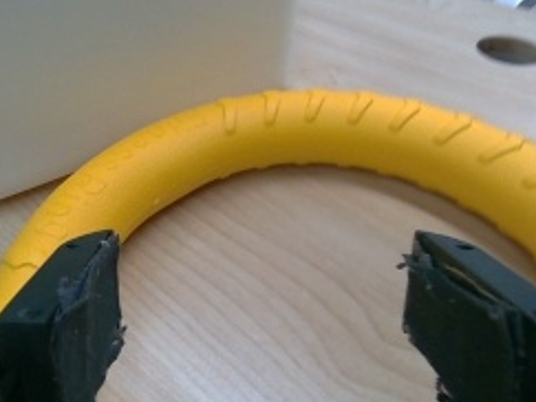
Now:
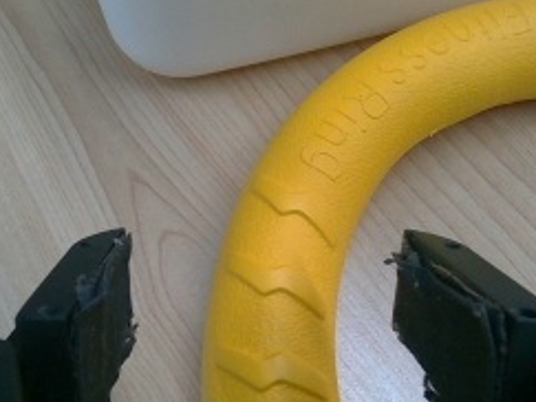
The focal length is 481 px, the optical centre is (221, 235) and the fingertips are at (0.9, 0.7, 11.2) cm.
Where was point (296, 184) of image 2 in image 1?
[29, 247]
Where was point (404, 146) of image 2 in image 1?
[132, 213]
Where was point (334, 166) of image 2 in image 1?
[60, 230]
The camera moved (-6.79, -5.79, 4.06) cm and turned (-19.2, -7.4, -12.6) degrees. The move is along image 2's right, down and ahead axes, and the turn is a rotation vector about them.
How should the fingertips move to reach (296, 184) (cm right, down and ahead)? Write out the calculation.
Same point in image 1: (29, 247)
Lens distortion: small
Corrected for the turn = (29, 247) rotated by (19.2, 7.4, 12.6) degrees = (108, 48)
Disparity in x = 108 - 296 = -188 px
Pixels from centre = 108 - 221 = -113 px
Depth = (focal length · move right - pixels from centre · move ahead) / disparity = (481 · (-6.79) - (-113) · 4.06) / (-188) = (-3265.99 - (-458.78)) / (-188) = -2807.21 / (-188) = 14.9 cm
Right of the camera = (x - centre x) · depth / focal length = (296 - 221) · 14.9 / 481 = 2.3 cm
Down from the camera = (y - centre y) · depth / focal length = (184 - 235) · 14.9 / 481 = -1.6 cm
From the fingertips = (right, down, depth) - fingertips = (2.3, -1.6, 14.9) - (0.9, 0.7, 11.2) = (1.4, -2.3, 3.7) cm
Between the fingers? no
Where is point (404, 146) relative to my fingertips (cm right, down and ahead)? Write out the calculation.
Same point in image 1: (132, 213)
Lens distortion: small
Corrected for the turn = (132, 213) rotated by (19.2, 7.4, 12.6) degrees = (217, 31)
Disparity in x = 217 - 404 = -187 px
Pixels from centre = 217 - 221 = -4 px
Depth = (focal length · move right - pixels from centre · move ahead) / disparity = (481 · (-6.79) - (-4) · 4.06) / (-187) = (-3265.99 - (-16.24)) / (-187) = -3249.75 / (-187) = 17.4 cm
Right of the camera = (x - centre x) · depth / focal length = (404 - 221) · 17.4 / 481 = 6.6 cm
Down from the camera = (y - centre y) · depth / focal length = (146 - 235) · 17.4 / 481 = -3.2 cm
From the fingertips = (right, down, depth) - fingertips = (6.6, -3.2, 17.4) - (0.9, 0.7, 11.2) = (5.7, -3.9, 6.2) cm
Between the fingers? no
